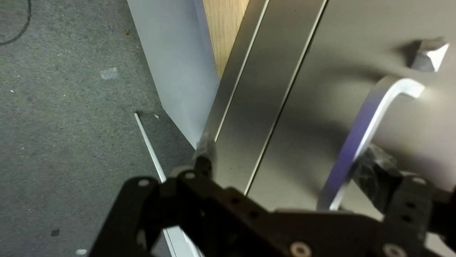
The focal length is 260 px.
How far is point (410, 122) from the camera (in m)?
0.144
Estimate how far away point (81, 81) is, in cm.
101.6
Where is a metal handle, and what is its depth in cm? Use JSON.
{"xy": [393, 86], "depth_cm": 13.1}
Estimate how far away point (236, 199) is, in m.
0.093
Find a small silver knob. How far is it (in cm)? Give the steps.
Location: (433, 48)
Endpoints: (423, 71), (437, 37)
Span in pixels = √((437 − 423)² + (71 − 37)²) = 37 px
Real span ≈ 1.9 cm
Depth = focal length × real span / span in pixels = 260 × 1.9 / 37 = 13.4 cm
